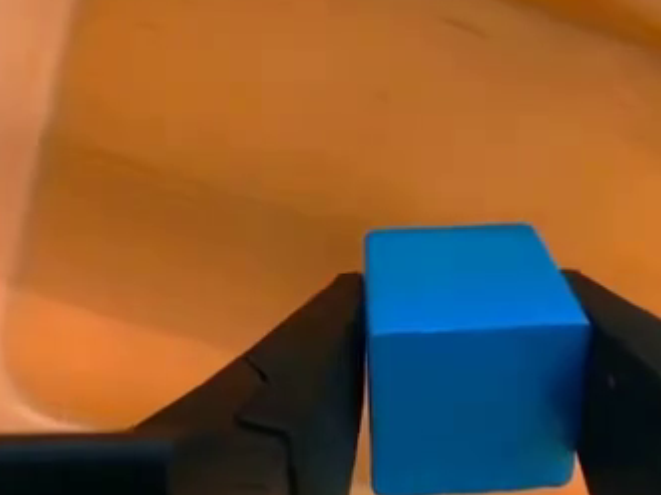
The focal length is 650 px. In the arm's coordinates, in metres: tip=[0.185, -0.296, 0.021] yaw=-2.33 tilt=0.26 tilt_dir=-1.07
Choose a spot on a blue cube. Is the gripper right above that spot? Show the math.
Blue cube: pixel (470, 350)
Where the gripper would land: (463, 298)
Error right in the image ≈ -0.003 m
Error up in the image ≈ 0.000 m
Image right, in the arm's axes = (cos(yaw), sin(yaw)) = (cos(-2.33), sin(-2.33)) = (-0.688, -0.725)
Image up, in the arm's axes = (-sin(yaw), cos(yaw)) = (0.725, -0.688)
Move = error right * image right + error up * image up = -0.003 * (-0.688, -0.725) + 0.000 * (0.725, -0.688) = (0.002, 0.002) m
Target = tip + move = (0.185, -0.296) + (0.002, 0.002) = (0.187, -0.294) m
Length of the move = sqrt(0.002^2 + 0.002^2) = 0.003 m
Lined up (within 0.02 m)? 0.003 < 0.02, so yes
